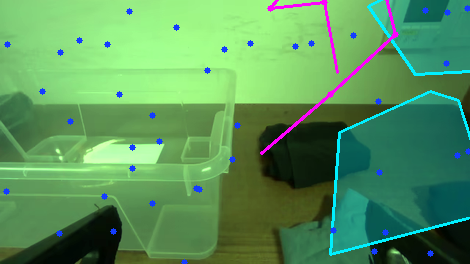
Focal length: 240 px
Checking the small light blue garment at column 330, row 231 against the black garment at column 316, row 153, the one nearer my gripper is the small light blue garment.
